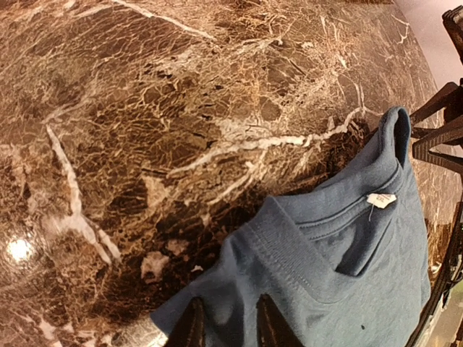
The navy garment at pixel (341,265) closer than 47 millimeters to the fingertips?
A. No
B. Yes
A
